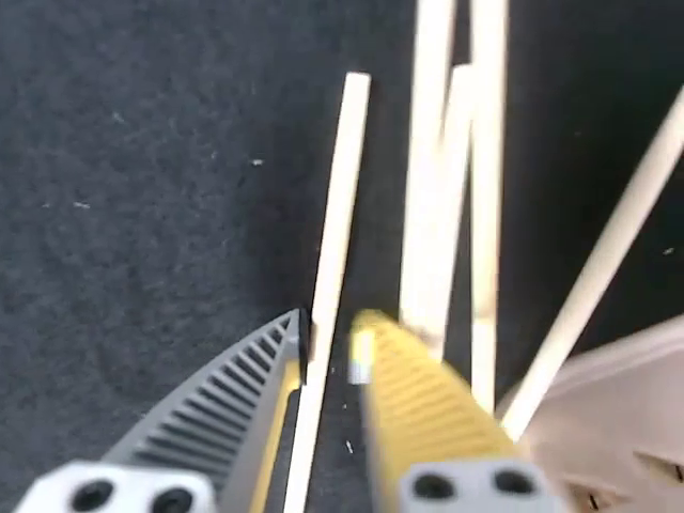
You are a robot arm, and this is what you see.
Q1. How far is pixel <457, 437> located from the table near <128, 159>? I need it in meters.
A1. About 0.100 m

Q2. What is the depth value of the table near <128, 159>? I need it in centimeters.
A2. About 12.3 cm

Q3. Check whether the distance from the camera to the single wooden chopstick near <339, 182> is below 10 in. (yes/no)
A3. Yes

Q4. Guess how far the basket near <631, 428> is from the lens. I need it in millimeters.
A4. About 146 mm

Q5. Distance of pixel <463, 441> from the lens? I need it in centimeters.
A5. About 8.7 cm

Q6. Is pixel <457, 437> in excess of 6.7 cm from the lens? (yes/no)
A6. Yes

